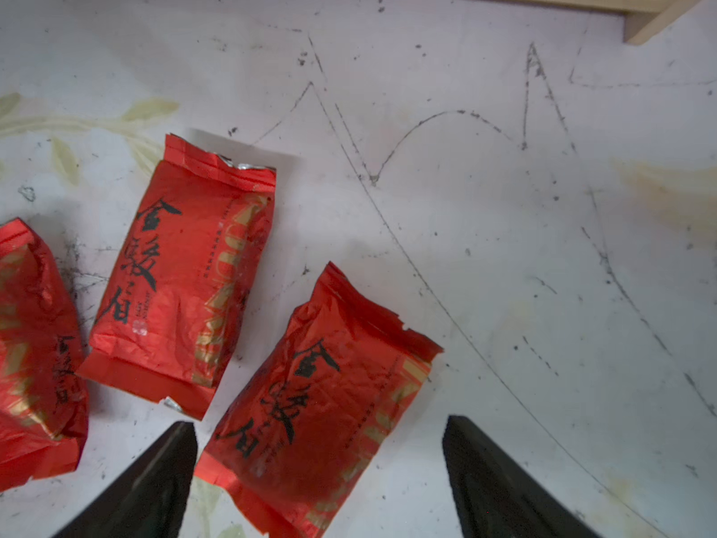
| vertical error from the gripper axis to the red packet at (170, 312), wrist view (m; count down as positive) | -0.022 |
| tool tip to the red tea bag at (304, 427) (m) | 0.013 |
| the red packet at (170, 312) offset from the jaw tips along pointing direction (m) | 0.031 |
